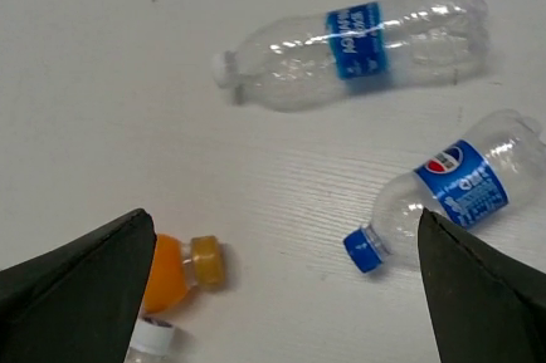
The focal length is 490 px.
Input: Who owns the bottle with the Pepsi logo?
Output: The photo can't tell me who owns it.
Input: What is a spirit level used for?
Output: Checking if a surface is level
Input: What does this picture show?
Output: Several plastic bottles lie on a pale surface, with two dark gripper fingers reaching in from the lower edges.
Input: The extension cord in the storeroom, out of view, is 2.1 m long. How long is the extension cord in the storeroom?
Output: 2.1 m
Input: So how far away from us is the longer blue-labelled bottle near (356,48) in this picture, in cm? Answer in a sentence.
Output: The longer blue-labelled bottle near (356,48) lies at roughly 38.1 cm from the camera.
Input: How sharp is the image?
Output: Somewhat soft and grainy
